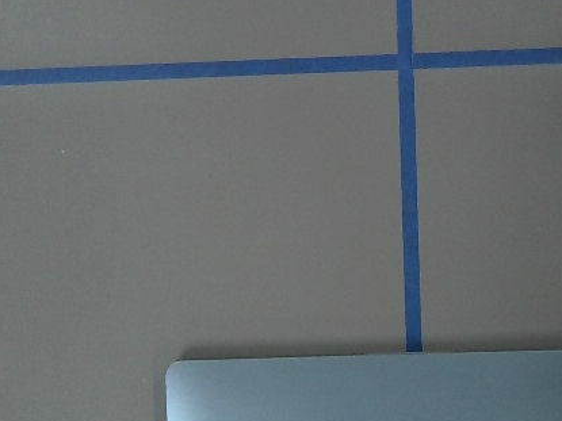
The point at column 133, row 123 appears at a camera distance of 0.403 m.
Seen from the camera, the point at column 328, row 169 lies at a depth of 0.393 m.
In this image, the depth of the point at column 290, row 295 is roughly 0.394 m.
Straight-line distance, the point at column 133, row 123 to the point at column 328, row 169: 0.127 m.
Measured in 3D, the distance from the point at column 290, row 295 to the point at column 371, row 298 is 0.051 m.
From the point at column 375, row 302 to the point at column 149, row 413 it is 0.160 m.
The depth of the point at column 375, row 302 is 0.389 m.
